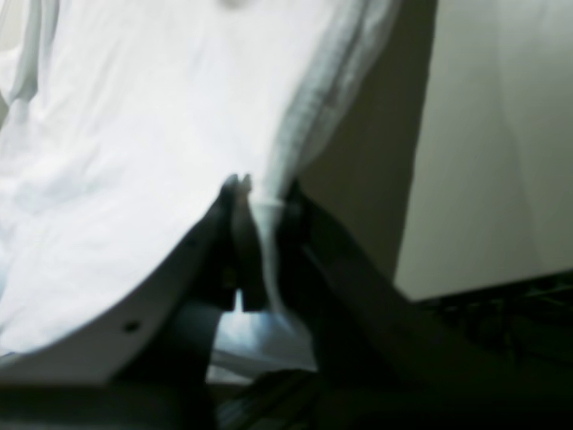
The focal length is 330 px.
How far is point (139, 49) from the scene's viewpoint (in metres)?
0.241

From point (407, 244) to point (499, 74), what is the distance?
7.6 cm

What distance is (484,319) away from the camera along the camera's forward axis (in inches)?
5.34

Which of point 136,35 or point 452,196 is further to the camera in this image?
point 136,35

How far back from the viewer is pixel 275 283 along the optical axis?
0.099 m

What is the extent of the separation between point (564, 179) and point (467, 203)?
31 millimetres

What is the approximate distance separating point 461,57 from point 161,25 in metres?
0.197

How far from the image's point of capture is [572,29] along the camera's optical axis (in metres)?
0.120

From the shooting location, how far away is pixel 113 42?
0.854ft

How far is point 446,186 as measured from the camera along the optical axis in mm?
144

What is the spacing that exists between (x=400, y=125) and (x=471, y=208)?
4.7 centimetres

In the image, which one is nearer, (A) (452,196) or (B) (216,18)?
(A) (452,196)

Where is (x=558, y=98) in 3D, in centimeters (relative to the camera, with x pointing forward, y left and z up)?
(12.2, -9.7, 4.2)

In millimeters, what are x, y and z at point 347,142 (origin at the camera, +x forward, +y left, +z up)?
(166, -30, 36)

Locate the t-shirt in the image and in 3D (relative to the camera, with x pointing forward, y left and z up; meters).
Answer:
[132, 137], at (0.248, 0.120, 0.061)

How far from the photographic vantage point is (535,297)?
12.6 cm

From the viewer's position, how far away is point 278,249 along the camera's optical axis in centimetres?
9.7
